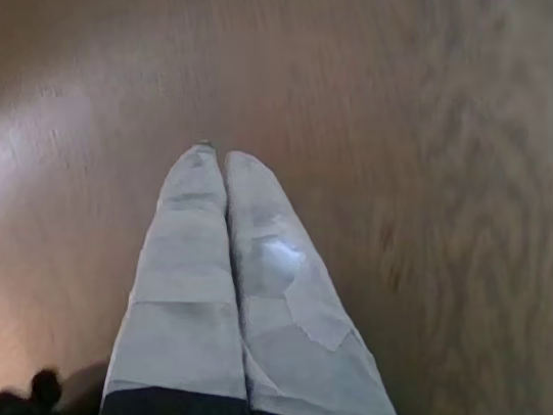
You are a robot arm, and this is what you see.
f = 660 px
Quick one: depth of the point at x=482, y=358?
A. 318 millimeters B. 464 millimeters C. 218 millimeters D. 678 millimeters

B. 464 millimeters

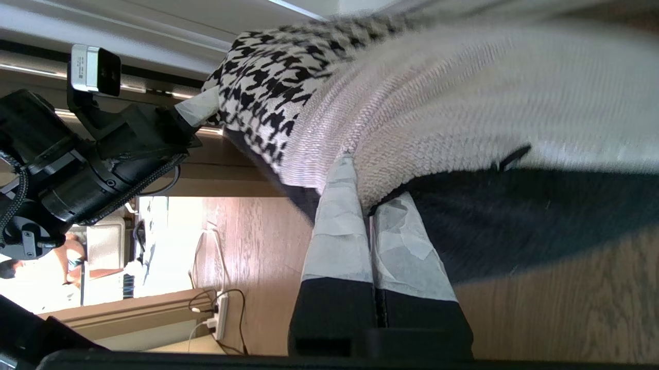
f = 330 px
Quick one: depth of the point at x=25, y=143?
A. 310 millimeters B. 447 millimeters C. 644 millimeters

A. 310 millimeters

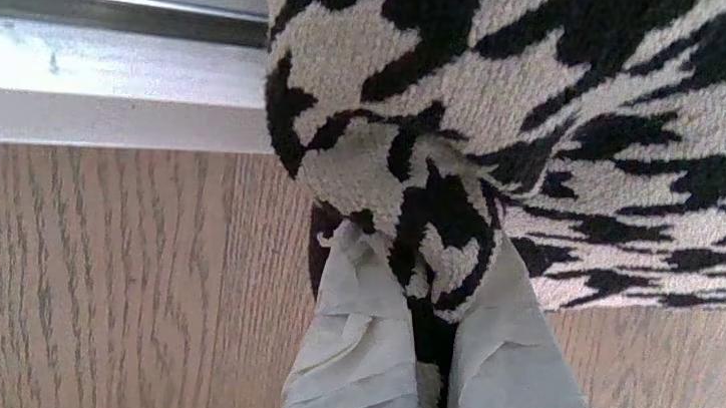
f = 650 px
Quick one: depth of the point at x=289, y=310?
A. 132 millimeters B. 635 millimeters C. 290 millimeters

C. 290 millimeters

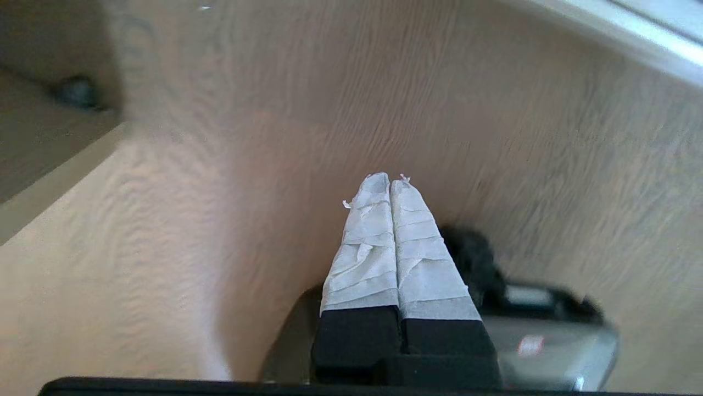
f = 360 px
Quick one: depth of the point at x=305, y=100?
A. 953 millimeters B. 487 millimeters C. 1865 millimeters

B. 487 millimeters

